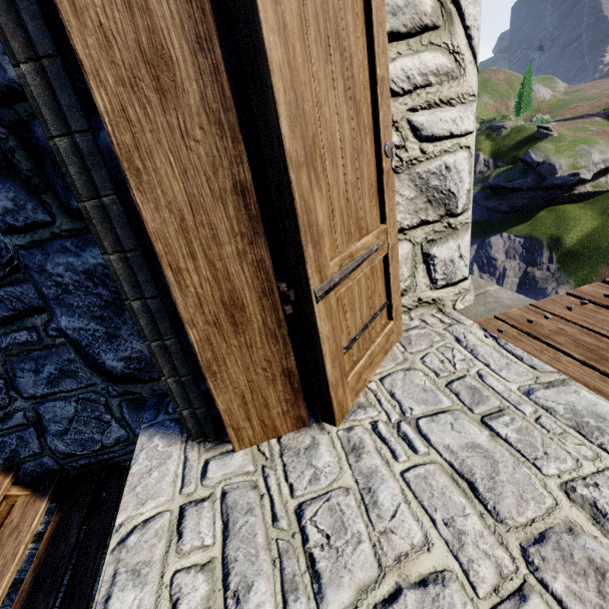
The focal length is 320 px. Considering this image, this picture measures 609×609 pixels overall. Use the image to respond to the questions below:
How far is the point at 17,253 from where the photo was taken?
1450mm

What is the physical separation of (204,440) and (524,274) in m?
46.5

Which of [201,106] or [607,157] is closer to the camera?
[201,106]

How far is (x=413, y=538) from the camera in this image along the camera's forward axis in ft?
3.25

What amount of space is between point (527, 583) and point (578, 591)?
4.5 inches

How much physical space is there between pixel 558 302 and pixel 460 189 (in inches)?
38.0

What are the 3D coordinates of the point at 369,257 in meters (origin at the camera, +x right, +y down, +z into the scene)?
(0.30, -0.21, 1.47)

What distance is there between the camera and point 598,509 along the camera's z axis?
965 mm

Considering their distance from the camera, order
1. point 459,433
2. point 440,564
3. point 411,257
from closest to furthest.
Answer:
point 440,564 → point 459,433 → point 411,257

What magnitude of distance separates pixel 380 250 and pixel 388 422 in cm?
80

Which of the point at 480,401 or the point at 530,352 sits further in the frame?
the point at 530,352

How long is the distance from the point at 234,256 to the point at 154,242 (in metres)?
0.25

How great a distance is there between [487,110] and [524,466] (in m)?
87.3

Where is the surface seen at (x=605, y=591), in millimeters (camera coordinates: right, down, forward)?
(766, 731, 803)

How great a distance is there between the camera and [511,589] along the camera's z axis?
0.84 m

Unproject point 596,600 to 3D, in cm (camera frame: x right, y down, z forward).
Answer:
(73, 74, 79)

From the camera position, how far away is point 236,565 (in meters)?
1.02

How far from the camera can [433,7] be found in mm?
1456

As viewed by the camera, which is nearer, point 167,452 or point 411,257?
point 167,452

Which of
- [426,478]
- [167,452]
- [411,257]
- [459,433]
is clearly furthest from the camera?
[411,257]

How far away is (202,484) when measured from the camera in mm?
1316

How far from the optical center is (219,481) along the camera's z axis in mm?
1312

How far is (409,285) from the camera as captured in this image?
1.99 m
